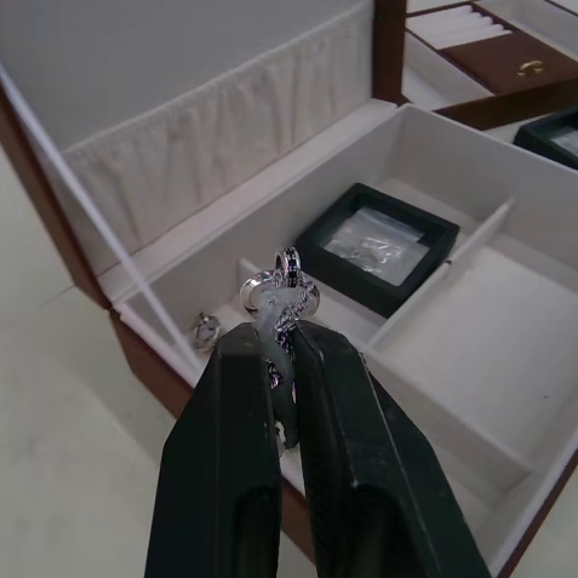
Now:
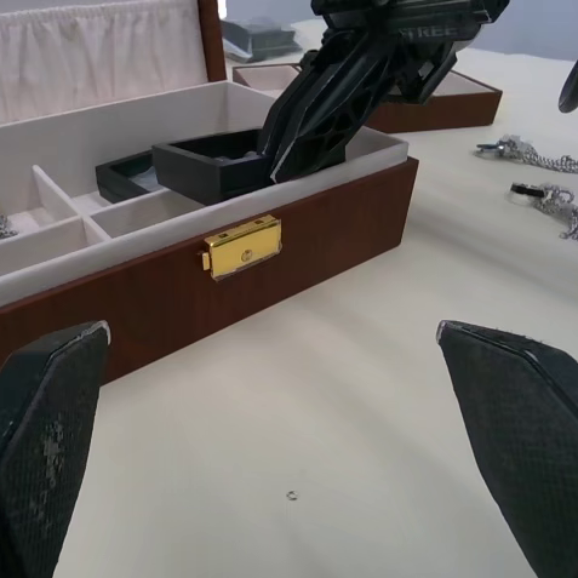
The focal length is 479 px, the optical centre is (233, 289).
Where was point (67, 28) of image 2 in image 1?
[258, 82]
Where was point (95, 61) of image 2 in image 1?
[280, 111]
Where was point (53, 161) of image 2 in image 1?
[260, 249]
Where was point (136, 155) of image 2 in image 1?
[328, 215]
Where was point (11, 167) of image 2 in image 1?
[225, 271]
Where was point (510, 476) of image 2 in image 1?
on the gripper
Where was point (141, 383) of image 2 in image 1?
hidden
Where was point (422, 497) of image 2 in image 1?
out of view
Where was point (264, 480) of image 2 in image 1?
out of view
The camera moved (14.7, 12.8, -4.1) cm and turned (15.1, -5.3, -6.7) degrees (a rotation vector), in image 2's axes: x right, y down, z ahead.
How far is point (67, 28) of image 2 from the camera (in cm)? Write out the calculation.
Match in image 1: (258, 82)
Lens distortion: small
Without the rotation = (258, 82) rotated by (-15.1, 5.3, 6.7) degrees = (315, 224)
Parallax in x = 315 - 67 = 248 px
Pixels from centre = 315 - 233 = 82 px
Depth = (focal length * move right - pixels from centre * move ahead) / parallax = (479 * 14.7 - 82 * (-4.1)) / 248 = (7041.3 - (-336.2)) / 248 = 7377.5 / 248 = 29.7 cm
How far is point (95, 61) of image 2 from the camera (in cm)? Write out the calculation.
Match in image 1: (280, 111)
Lens distortion: small
Without the rotation = (280, 111) rotated by (-15.1, 5.3, 6.7) degrees = (334, 252)
Parallax in x = 334 - 95 = 239 px
Pixels from centre = 334 - 233 = 101 px
Depth = (focal length * move right - pixels from centre * move ahead) / parallax = (479 * 14.7 - 101 * (-4.1)) / 239 = (7041.3 - (-414.1)) / 239 = 7455.4 / 239 = 31.2 cm
